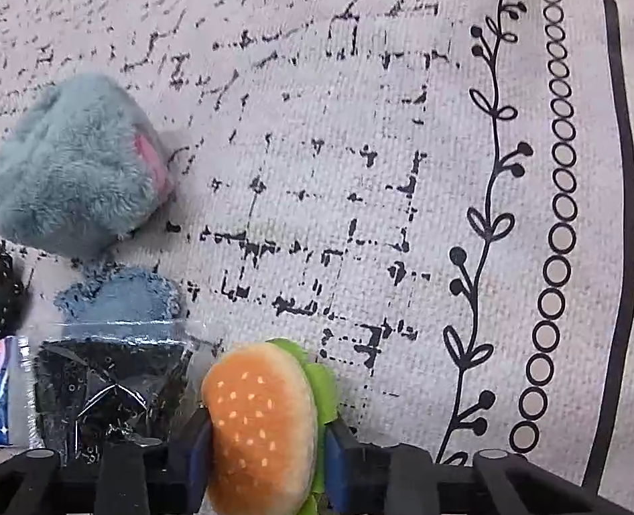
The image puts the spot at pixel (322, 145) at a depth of 19.2 cm.
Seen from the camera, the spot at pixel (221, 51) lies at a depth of 24.2 cm.
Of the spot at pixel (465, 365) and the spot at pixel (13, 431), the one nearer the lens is the spot at pixel (465, 365).
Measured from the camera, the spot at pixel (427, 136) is 18.0 cm away.
